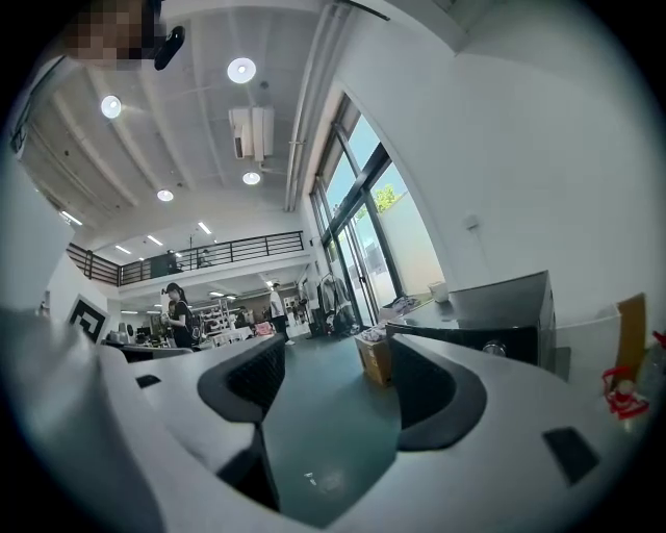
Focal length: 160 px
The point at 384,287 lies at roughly 261.4 centimeters from the camera.
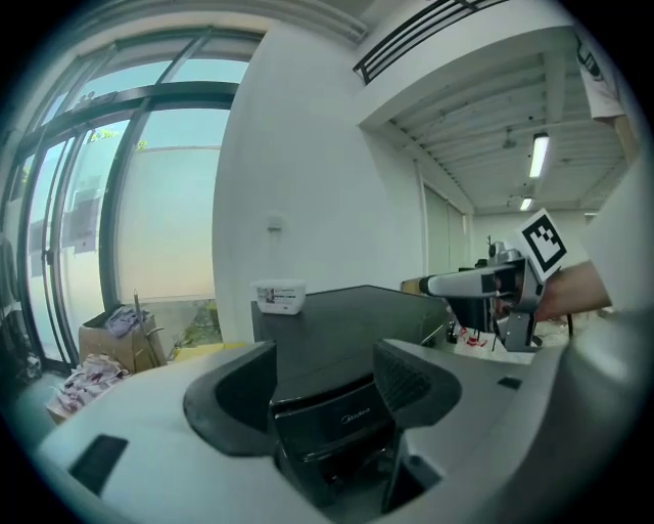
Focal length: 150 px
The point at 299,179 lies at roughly 100.1 centimeters from the camera.
